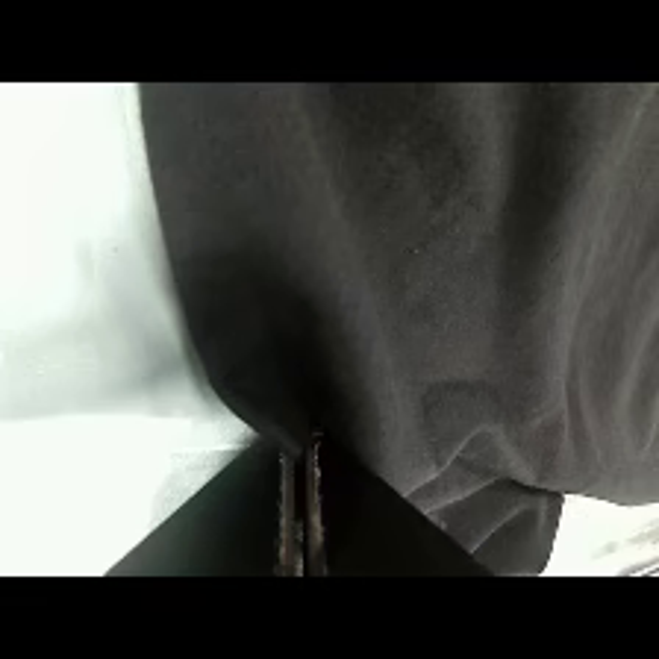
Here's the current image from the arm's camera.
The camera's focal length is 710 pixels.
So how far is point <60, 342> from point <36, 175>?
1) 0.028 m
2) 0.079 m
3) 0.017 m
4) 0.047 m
1) 0.028 m
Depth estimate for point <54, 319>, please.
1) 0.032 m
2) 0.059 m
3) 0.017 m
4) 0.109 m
4) 0.109 m
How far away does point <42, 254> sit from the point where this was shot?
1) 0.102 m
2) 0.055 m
1) 0.102 m
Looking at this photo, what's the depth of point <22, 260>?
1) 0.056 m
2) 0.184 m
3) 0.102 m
3) 0.102 m
